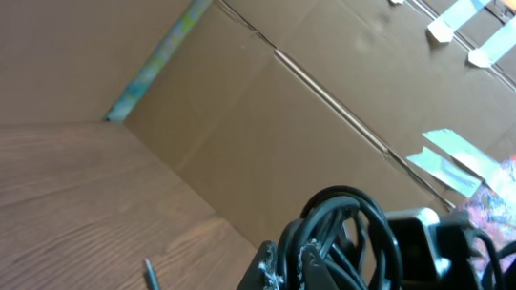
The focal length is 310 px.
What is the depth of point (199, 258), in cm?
67.0
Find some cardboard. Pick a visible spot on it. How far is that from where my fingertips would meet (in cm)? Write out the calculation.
Where the fingertips would meet: pixel (291, 259), depth ≈ 9.5 cm
Cardboard: pixel (233, 120), depth ≈ 82.6 cm
Ahead = object depth − fingertip depth = 82.6 − 9.5 = 73.1 cm
Right of the fingertips ≈ -16.3 cm
Down from the fingertips ≈ -11.0 cm
Distance = √(ahead² + right² + down²) = √(73.1² + (-16.3)² + (-11.0)²) = 75.7 cm
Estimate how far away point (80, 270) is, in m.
0.467
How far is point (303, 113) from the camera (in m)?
0.797
